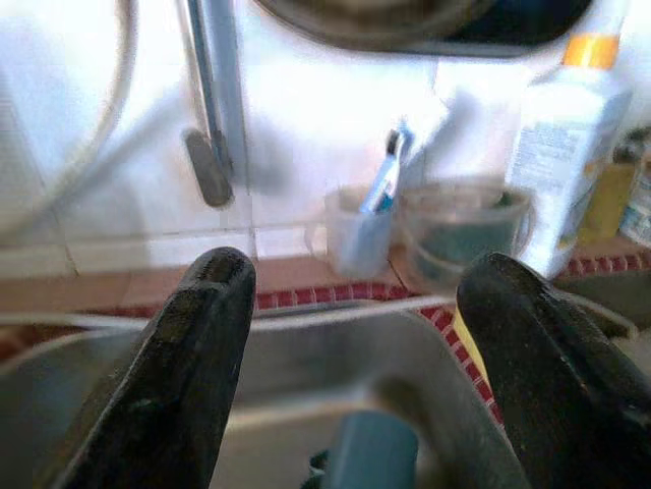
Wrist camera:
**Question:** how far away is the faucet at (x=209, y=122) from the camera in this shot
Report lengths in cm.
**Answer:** 34.4

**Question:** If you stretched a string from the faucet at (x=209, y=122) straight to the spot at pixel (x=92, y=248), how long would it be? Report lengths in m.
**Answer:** 0.186

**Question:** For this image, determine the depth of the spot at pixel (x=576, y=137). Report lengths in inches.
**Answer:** 13.8

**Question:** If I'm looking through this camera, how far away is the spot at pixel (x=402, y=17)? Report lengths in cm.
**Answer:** 30.9

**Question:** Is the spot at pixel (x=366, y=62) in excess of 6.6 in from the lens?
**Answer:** Yes.

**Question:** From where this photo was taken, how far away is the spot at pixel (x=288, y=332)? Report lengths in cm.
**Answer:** 39.2

